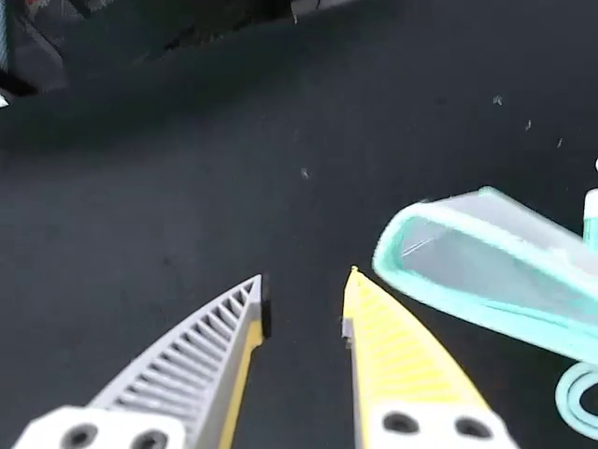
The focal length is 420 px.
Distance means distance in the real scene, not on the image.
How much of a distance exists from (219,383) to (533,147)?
1.242ft

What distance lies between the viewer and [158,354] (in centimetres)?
9.4

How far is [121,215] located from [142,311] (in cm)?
9.7

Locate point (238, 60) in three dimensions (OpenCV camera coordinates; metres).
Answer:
(-0.053, -0.168, 0.449)

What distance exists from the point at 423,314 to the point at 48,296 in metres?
0.331

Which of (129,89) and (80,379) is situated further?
(129,89)

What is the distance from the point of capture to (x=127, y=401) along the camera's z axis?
0.263ft

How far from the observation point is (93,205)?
415 mm

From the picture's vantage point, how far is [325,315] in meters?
0.348

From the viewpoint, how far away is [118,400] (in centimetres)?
8.0

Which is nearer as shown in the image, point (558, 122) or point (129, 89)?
point (558, 122)

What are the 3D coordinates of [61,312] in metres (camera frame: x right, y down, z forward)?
(-0.204, 0.083, 0.383)

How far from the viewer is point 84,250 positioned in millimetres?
400

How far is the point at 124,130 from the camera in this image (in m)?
0.438

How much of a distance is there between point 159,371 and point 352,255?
0.932 ft

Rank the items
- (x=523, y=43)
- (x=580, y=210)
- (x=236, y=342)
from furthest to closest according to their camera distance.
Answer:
(x=523, y=43) > (x=580, y=210) > (x=236, y=342)

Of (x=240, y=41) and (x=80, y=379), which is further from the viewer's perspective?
(x=240, y=41)

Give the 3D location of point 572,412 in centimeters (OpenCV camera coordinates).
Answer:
(20.2, 13.7, 30.1)

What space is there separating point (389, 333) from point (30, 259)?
1.323ft

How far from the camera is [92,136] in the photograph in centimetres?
44.2

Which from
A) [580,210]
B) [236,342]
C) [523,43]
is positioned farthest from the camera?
[523,43]

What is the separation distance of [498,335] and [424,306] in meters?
0.057

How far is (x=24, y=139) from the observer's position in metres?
0.454
